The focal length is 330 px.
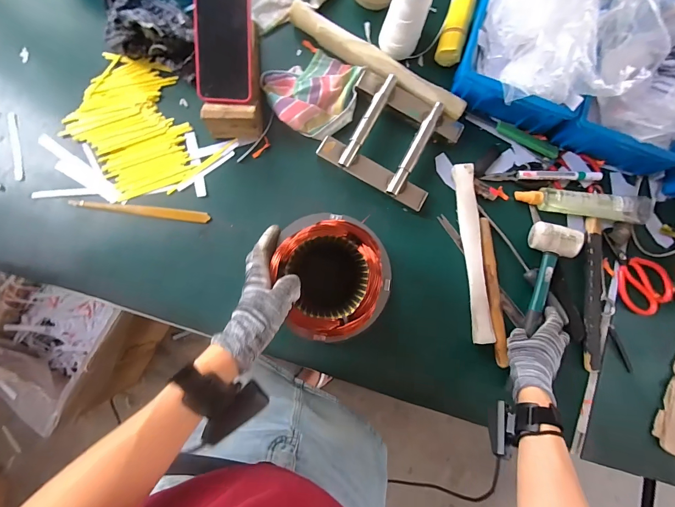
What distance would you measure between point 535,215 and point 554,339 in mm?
218

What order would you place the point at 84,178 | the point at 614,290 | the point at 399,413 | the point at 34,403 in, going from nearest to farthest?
1. the point at 84,178
2. the point at 614,290
3. the point at 34,403
4. the point at 399,413

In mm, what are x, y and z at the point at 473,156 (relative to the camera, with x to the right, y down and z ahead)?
(240, -170, 580)

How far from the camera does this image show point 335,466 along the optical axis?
46.4cm

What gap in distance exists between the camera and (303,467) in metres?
0.411

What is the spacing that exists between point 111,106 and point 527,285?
756 mm

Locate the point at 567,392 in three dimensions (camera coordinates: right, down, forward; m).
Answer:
(0.394, 0.239, 0.566)

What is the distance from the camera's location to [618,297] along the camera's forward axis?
1.902 ft

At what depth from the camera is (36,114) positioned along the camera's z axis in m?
0.529

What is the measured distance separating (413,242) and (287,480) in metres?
0.394

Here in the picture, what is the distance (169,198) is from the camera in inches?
21.11

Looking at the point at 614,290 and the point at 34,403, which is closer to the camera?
the point at 614,290

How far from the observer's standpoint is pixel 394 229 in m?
0.579

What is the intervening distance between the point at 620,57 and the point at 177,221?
28.40 inches

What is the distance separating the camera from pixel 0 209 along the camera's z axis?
1.677 ft

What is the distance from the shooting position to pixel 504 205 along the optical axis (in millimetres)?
588

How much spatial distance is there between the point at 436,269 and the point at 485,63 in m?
0.355

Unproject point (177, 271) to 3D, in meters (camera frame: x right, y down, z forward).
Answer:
(-0.260, 0.029, 0.534)

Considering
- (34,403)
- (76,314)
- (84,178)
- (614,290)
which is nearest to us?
(84,178)

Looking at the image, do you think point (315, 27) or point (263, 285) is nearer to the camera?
point (263, 285)

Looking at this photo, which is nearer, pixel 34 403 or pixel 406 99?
pixel 406 99

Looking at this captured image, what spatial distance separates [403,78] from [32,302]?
1153 mm

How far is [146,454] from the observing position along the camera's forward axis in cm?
28.0
